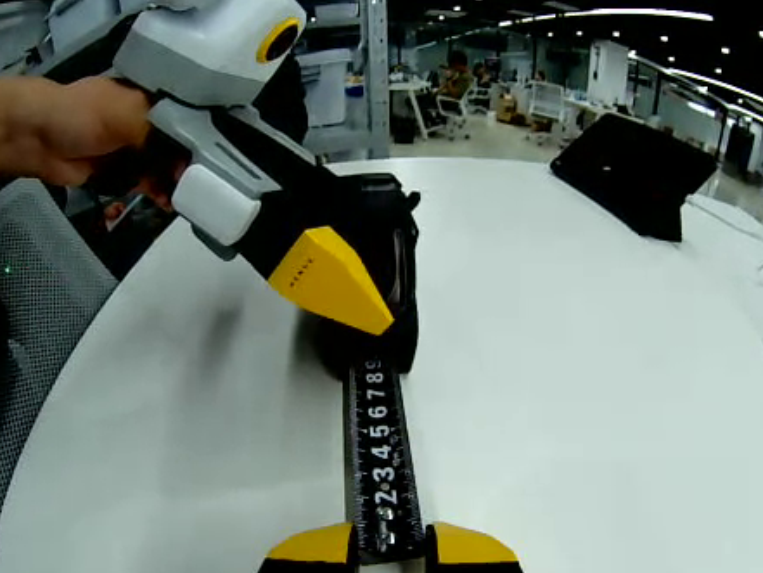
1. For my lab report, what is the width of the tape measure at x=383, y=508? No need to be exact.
Close to 2 cm.
